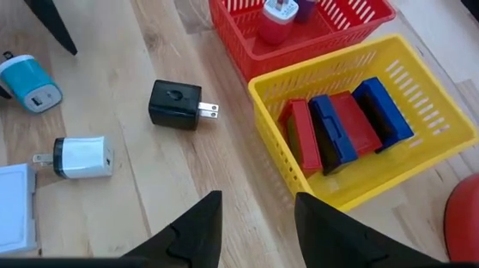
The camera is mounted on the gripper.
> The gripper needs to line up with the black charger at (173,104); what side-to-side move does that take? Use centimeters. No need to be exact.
left: 6 centimeters
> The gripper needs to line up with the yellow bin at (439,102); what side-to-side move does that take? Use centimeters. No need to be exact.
right: 16 centimeters
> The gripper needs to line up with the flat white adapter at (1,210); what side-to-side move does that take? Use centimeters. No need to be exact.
left: 17 centimeters
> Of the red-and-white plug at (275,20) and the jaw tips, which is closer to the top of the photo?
the red-and-white plug at (275,20)
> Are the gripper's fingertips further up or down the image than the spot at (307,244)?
up
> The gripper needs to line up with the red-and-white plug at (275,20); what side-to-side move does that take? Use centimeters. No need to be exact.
right: 3 centimeters
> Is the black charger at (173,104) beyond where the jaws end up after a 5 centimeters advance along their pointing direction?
yes
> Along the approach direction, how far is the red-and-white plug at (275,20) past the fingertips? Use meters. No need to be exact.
0.20 meters
